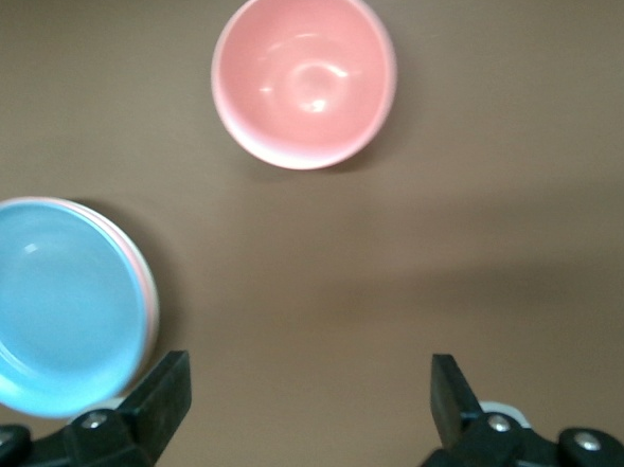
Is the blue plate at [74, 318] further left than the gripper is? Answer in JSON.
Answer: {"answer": true}
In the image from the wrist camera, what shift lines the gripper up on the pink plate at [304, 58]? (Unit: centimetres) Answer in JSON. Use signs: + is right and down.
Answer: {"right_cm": -1.8, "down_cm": -16.8}
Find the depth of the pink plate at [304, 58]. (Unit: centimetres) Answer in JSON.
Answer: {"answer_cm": 34.3}
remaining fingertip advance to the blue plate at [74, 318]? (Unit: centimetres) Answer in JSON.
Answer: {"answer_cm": 22.8}
